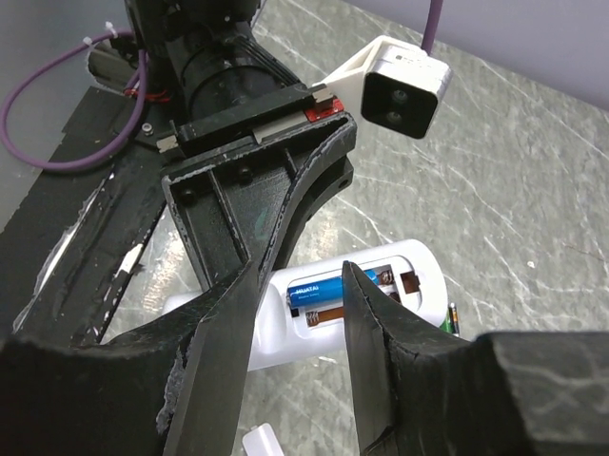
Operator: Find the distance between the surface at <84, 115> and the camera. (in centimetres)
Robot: I'd estimate 39.6 centimetres.
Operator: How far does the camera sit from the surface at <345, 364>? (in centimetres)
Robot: 37.0 centimetres, roughly.
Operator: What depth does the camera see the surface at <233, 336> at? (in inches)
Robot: Around 4.2 inches.
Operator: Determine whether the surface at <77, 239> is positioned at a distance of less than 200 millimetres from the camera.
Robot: nope
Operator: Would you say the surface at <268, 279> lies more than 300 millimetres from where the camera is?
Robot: nope
